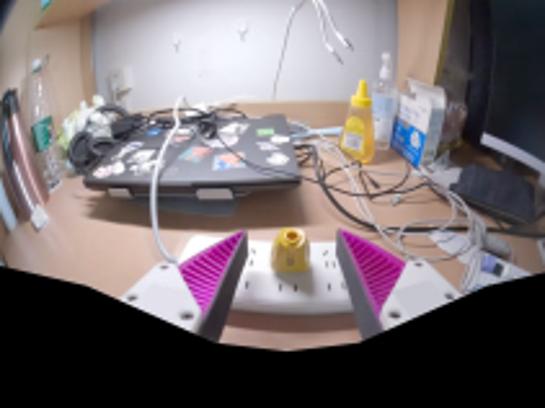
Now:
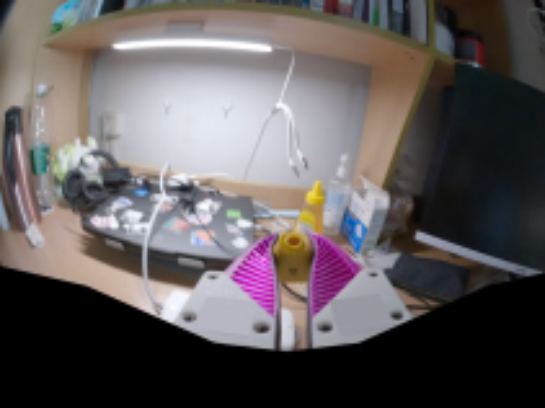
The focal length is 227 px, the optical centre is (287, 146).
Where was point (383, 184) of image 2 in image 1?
[435, 83]
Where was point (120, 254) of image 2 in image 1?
[128, 205]
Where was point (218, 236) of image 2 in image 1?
[248, 156]
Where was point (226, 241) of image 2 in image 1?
[258, 159]
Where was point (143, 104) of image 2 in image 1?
[151, 49]
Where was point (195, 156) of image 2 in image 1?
[215, 89]
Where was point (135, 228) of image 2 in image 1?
[144, 167]
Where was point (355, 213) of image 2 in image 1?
[407, 120]
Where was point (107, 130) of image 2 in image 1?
[115, 87]
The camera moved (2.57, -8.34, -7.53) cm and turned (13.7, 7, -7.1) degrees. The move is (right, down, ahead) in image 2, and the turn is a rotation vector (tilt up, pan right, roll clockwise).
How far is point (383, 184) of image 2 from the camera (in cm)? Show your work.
Match in image 1: (435, 83)
Lens distortion: too large to triangulate
Estimated depth ≈ 48.1 cm
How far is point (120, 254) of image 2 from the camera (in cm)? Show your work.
Match in image 1: (128, 205)
Lens distortion: too large to triangulate
Estimated depth ≈ 30.1 cm
